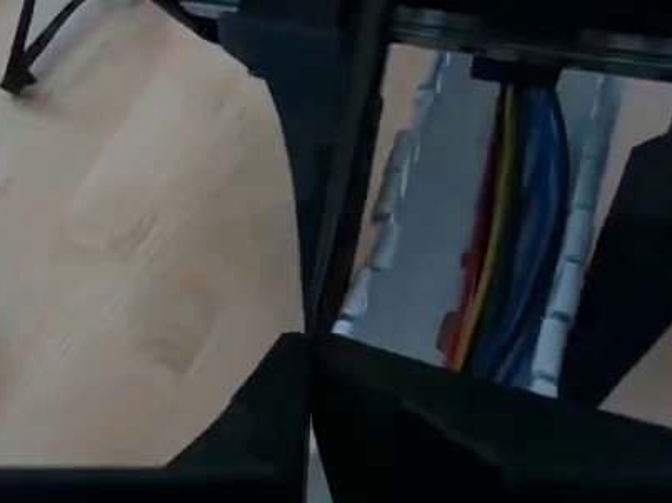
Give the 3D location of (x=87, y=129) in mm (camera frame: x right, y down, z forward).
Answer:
(-113, -56, 235)

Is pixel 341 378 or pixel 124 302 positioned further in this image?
pixel 124 302

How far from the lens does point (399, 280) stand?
158mm

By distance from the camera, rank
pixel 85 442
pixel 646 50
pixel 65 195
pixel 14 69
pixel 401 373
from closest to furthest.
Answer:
pixel 401 373
pixel 646 50
pixel 85 442
pixel 65 195
pixel 14 69

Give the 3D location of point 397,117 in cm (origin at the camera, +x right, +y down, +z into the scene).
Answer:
(2.2, -5.1, 21.1)

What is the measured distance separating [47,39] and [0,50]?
0.119 ft

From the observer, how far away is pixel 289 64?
0.12 m

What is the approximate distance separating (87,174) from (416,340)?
157 mm

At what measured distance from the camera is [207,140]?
220mm

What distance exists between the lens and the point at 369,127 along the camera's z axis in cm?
11.9

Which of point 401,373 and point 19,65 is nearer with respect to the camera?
point 401,373

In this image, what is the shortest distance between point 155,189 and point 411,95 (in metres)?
0.11

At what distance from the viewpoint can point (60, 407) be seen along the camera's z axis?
170 mm

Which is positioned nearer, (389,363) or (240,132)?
(389,363)

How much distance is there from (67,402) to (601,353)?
0.16 m

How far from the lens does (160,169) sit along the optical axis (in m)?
0.22

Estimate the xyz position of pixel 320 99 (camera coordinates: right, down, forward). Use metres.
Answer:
(-0.004, -0.033, 0.117)

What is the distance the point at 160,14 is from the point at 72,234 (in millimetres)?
127

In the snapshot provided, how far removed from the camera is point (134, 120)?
23.2 centimetres

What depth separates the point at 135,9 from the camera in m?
0.27

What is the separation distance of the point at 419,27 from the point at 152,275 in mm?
123

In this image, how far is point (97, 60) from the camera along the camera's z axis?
0.837ft

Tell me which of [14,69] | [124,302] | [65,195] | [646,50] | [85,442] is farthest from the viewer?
[14,69]
